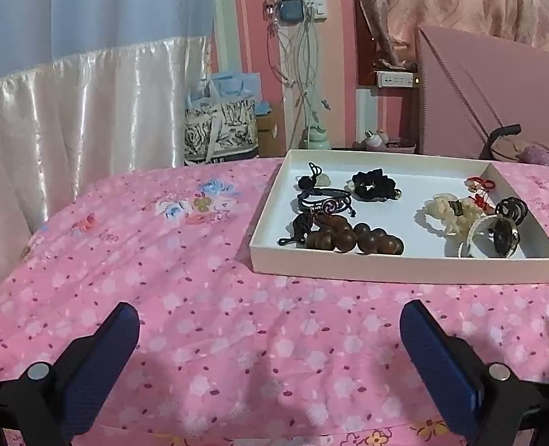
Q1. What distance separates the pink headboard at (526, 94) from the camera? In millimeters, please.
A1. 939 millimeters

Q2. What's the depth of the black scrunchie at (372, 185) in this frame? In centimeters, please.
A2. 43.4 centimeters

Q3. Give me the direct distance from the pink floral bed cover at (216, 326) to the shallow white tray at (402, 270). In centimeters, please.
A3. 16.9 centimeters

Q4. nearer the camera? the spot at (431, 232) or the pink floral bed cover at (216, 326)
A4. the pink floral bed cover at (216, 326)

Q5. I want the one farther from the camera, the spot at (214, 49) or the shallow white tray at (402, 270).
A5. the spot at (214, 49)

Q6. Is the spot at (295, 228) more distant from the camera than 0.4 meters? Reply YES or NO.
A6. NO

